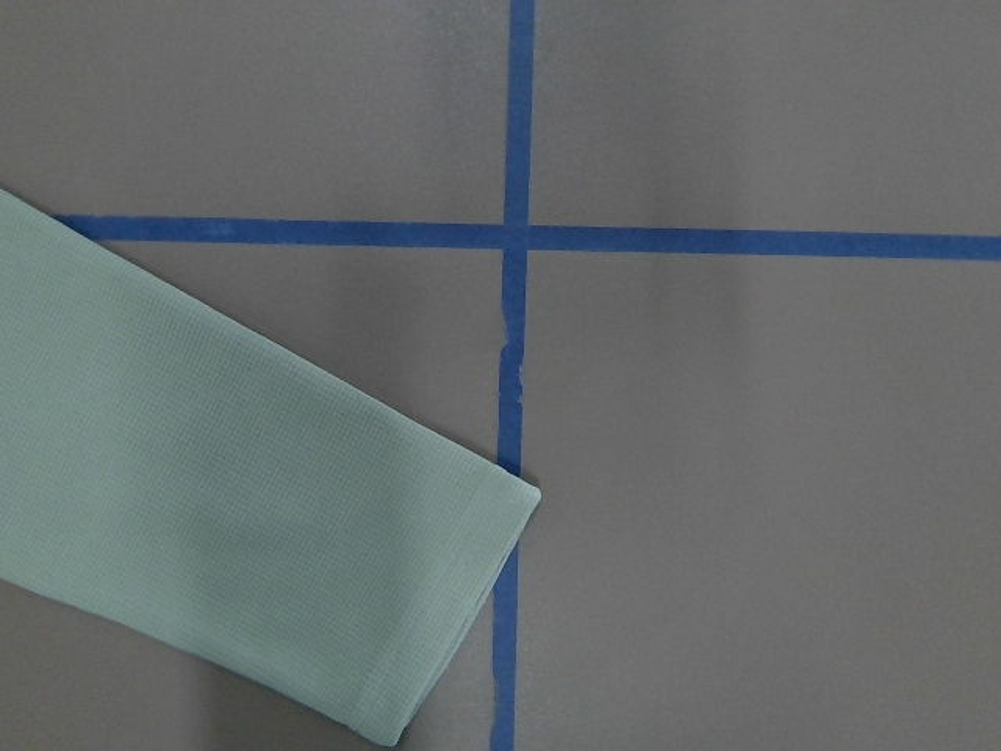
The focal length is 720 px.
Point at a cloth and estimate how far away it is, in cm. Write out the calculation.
Pixel: (207, 493)
Endpoints: (117, 620), (272, 342)
Size in pixels = sqrt((272 - 117)^2 + (620 - 342)^2) = 318 px
Actual size: about 13.3 cm
Distance from the camera = focal length * actual size / size in pixels = 720 * 13.3 / 318 = 30.1 cm
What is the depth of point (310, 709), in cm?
30.7
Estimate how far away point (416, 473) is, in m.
0.30
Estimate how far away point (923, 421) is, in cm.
30.0
